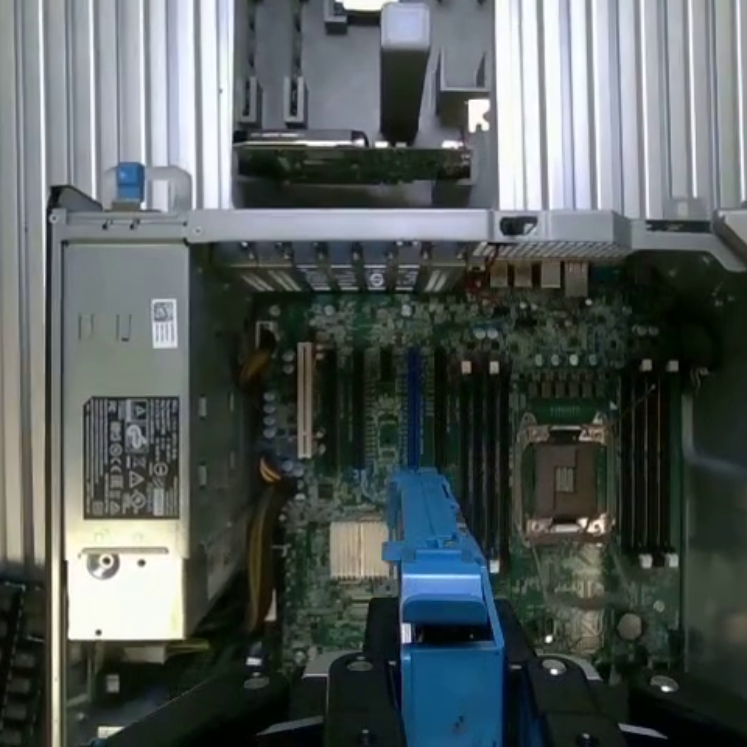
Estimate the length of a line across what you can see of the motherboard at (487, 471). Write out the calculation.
Real size ~ 31.7 cm
Opposite edges: (262, 476), (679, 467)
Size in pixels = sqrt((679 - 262)**2 + (476 - 467)**2) = 417 px
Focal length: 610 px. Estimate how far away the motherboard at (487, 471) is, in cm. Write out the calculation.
Depth = focal length * real size / size in pixels = 610 * 31.7 / 417 = 46.4 cm
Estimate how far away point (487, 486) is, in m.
0.470
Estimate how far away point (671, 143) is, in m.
0.489
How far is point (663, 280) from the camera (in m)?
0.473
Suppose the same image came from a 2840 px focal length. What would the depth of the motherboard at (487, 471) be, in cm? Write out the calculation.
Depth = focal length * real size / size in pixels = 2840 * 31.7 / 417 = 215.9 cm
